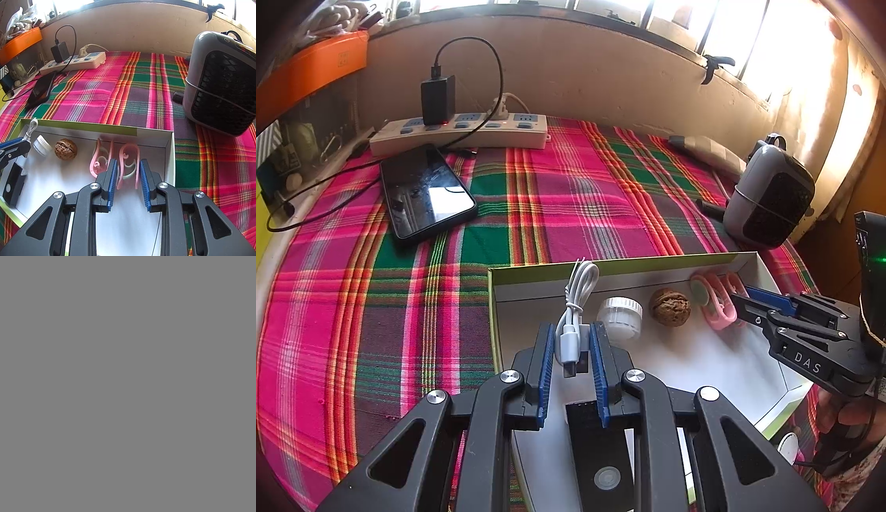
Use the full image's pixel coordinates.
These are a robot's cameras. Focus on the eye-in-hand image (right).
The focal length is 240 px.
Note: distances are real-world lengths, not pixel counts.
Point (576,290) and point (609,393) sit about 2.4 inches from each other.
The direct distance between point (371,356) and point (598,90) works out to 19.8 inches.
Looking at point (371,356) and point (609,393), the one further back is point (371,356).
